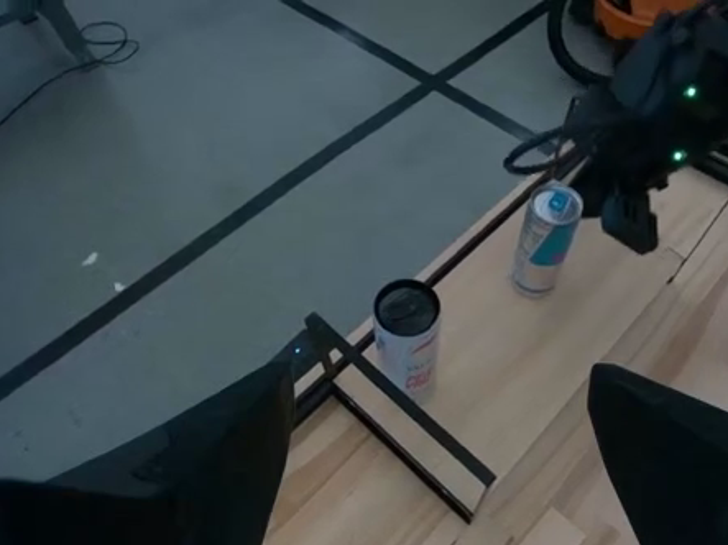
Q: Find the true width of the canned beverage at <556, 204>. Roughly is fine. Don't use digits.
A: two inches
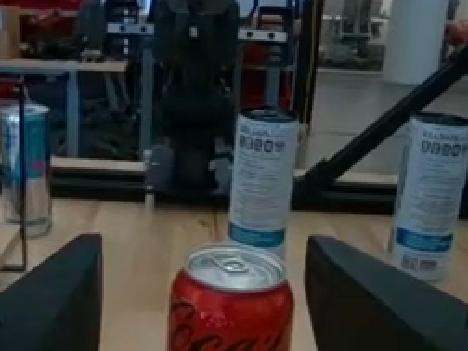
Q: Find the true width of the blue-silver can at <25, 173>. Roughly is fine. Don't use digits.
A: two inches
